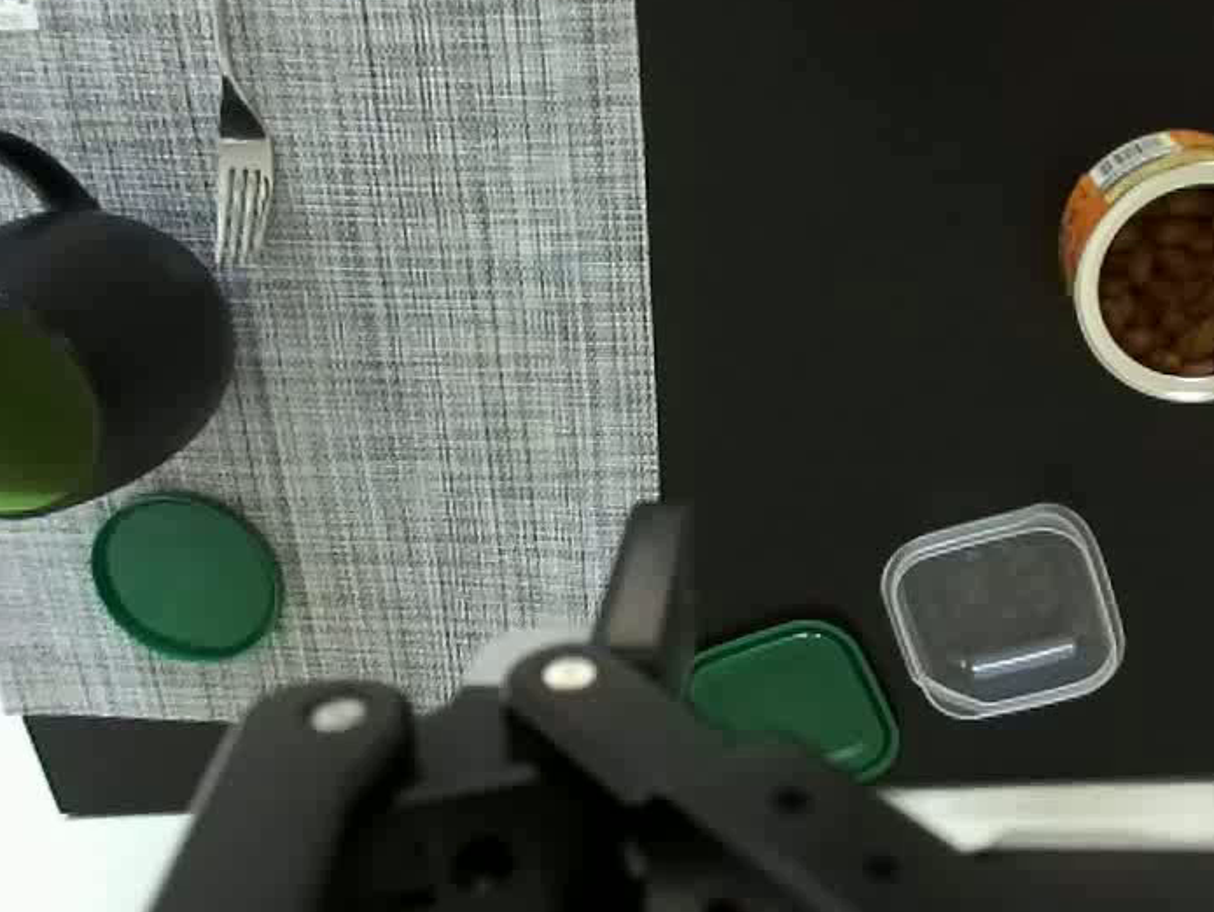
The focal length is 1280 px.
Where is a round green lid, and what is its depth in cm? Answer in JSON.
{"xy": [188, 576], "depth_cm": 59.3}
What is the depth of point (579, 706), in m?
0.110
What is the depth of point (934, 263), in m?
0.506
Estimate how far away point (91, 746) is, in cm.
64.4
